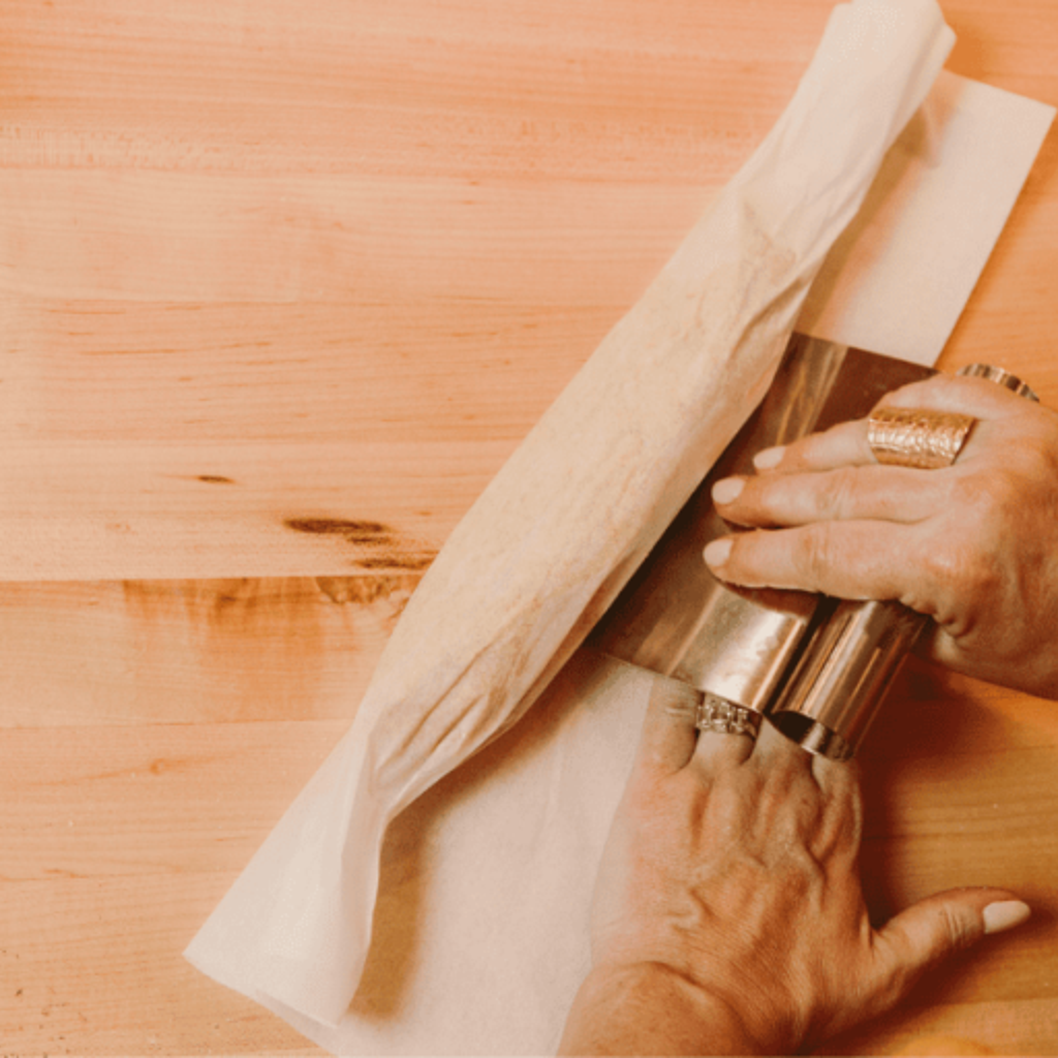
Operator: Tell me if the gold ring at 918,437 would slide into a 0.76 cm opening without touching the sides. Answer yes or no.
Robot: No
Operator: Compute the depth of the gold ring at 918,437 in camera coordinates. A rough figure will do. Reply in plain English.
Robot: The depth of the gold ring at 918,437 is 35 cm.
